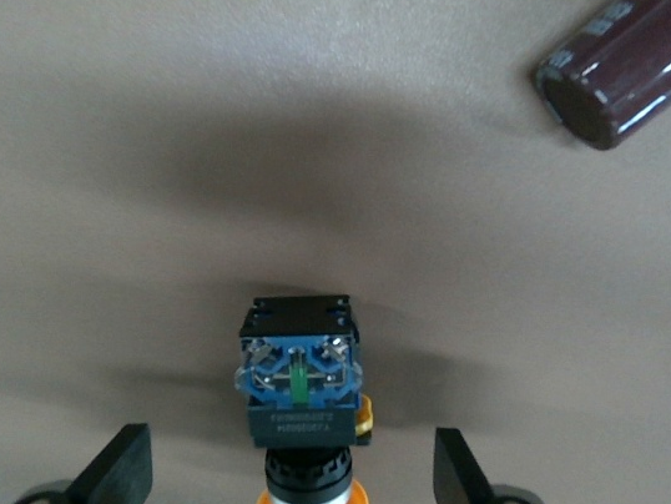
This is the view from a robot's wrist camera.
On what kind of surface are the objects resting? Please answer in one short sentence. The objects are resting on a plain, greyish-beige surface.
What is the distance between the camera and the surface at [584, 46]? 11.9cm
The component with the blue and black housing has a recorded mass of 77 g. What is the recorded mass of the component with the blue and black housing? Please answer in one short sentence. Its recorded mass is 77 g.
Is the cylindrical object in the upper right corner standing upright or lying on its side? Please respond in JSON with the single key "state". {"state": "lying on its side"}
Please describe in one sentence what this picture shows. The picture shows a blue and black electrical switch component near the black fingers of a gripper, with a dark brownish-red cylinder partly visible in the upper right corner.
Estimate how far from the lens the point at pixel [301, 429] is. 14.3cm
